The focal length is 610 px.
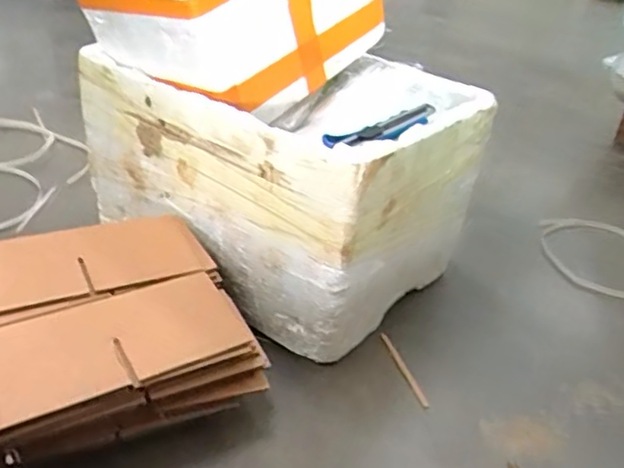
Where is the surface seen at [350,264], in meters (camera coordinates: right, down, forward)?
(0.044, 0.035, 0.704)

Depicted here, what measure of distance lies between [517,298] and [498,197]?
0.54 metres

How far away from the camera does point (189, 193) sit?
0.81 meters

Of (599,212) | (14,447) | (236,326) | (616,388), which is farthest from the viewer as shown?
(599,212)

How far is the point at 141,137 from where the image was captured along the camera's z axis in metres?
0.83

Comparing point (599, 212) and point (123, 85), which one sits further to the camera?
point (599, 212)

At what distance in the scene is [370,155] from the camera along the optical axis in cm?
64.8

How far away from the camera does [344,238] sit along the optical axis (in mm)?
677

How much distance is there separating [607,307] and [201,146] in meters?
0.69

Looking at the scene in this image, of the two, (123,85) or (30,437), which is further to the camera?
(123,85)

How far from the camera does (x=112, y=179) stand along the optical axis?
0.92 m

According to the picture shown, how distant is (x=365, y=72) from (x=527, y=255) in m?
0.45

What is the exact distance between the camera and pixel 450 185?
0.84 meters

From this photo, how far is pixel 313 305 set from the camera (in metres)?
0.74

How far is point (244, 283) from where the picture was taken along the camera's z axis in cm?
81.5

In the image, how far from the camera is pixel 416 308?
0.94m

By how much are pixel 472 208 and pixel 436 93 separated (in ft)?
1.44

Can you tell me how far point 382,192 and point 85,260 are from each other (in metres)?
0.36

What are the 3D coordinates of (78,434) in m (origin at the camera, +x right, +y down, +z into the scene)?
(-0.222, 0.192, 0.580)

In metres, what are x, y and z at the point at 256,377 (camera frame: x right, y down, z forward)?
(-0.061, 0.158, 0.669)

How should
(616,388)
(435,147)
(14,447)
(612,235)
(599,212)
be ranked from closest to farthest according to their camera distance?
1. (14,447)
2. (435,147)
3. (616,388)
4. (612,235)
5. (599,212)

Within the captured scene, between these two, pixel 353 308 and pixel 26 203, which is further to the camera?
pixel 26 203

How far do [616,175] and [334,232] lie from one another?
1067mm
